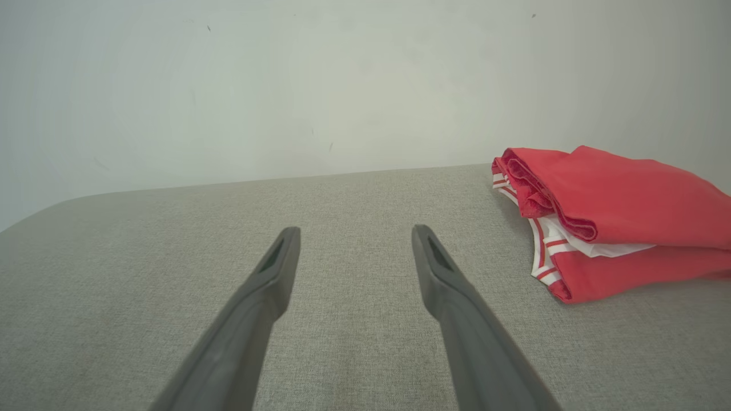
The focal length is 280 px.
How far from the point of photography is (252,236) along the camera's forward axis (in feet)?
1.030

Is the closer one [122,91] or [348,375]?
[348,375]

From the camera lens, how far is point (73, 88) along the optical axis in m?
0.552

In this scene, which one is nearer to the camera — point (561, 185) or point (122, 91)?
point (561, 185)

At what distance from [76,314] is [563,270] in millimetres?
419

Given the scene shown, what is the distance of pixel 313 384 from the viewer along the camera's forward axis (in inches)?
7.07

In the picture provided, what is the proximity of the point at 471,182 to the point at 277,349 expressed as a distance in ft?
1.005

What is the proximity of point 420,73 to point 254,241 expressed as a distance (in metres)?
0.422

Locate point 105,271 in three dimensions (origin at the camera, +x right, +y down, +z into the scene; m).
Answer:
(-0.277, 0.048, 0.290)

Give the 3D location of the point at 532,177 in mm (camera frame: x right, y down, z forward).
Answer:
(155, -46, 257)

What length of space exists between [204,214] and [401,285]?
0.284 m

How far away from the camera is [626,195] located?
0.215 m

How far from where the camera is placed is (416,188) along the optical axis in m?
0.377

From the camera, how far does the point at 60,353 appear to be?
0.215m

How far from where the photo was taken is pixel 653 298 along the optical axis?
0.202 meters

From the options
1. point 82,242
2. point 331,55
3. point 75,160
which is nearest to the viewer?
point 82,242

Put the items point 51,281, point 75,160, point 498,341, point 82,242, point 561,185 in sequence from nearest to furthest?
point 498,341 → point 561,185 → point 51,281 → point 82,242 → point 75,160

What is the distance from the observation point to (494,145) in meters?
0.568

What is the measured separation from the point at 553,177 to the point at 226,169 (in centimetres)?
62.3

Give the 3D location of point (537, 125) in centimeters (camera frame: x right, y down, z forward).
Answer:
(33.7, -19.8, 54.1)

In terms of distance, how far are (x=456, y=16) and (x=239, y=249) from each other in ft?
1.635

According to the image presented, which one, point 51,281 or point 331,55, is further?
point 331,55

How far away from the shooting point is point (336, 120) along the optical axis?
1.841ft
